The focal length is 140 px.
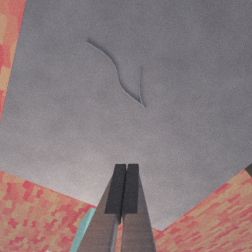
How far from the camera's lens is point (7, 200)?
6.348 ft

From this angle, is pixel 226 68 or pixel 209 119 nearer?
pixel 226 68

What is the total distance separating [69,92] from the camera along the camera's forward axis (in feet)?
1.01

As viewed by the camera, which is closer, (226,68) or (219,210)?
(226,68)

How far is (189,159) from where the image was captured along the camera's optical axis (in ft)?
1.17

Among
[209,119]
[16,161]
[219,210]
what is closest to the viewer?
[209,119]

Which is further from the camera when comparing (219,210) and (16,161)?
(219,210)

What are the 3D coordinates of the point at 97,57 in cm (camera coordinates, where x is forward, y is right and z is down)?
(26.9, -5.0, -12.4)

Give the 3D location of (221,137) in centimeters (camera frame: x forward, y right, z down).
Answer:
(31.7, 22.6, 2.8)

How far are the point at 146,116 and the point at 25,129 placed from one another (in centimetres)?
27.9

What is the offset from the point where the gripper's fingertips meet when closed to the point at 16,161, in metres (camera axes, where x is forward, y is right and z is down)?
(0.308, -0.285, 0.064)

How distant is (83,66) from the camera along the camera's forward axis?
0.28 m

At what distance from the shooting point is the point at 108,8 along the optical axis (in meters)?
0.23

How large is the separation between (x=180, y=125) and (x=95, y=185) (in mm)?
296

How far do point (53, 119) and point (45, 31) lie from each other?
167mm

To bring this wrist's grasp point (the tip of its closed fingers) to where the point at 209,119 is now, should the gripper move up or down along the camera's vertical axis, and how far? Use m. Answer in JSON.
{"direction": "up", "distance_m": 0.045}

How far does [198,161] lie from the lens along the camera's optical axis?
356 millimetres

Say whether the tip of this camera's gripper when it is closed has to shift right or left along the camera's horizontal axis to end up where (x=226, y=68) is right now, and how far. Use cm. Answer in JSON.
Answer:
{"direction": "right", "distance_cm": 18.6}

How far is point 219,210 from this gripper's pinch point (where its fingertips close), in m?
2.26

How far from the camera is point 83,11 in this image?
0.788 feet

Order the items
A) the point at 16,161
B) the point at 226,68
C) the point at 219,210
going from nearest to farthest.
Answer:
1. the point at 226,68
2. the point at 16,161
3. the point at 219,210

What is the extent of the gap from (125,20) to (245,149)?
0.39m

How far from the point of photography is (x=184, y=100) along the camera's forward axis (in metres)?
0.29

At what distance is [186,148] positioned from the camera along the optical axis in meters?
0.34

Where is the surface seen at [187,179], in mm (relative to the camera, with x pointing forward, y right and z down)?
(388, 173, 150)

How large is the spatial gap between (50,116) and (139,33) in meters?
0.25

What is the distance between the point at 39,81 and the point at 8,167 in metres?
0.27
